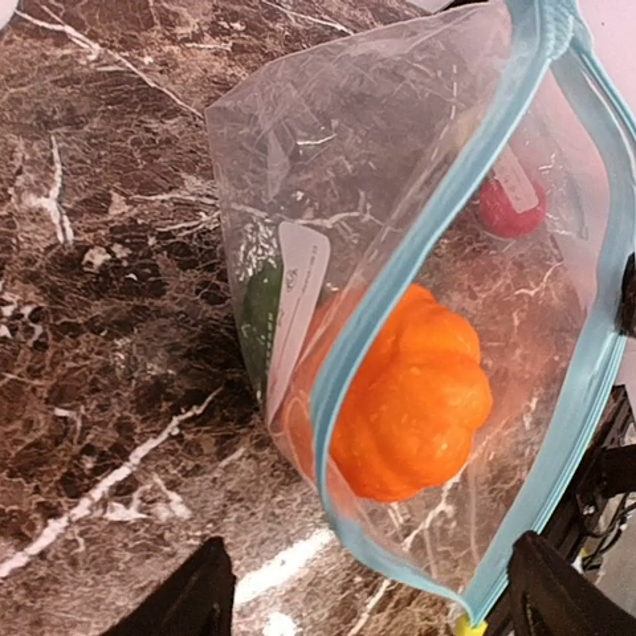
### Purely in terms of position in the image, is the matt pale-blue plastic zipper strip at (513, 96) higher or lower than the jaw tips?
Higher

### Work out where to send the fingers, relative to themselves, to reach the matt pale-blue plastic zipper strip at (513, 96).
Right: 2.3 cm; up: 9.4 cm; forward: 1.3 cm

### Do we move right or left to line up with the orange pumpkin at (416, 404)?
Right

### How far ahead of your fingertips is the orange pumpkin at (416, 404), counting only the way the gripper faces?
About 4.9 cm

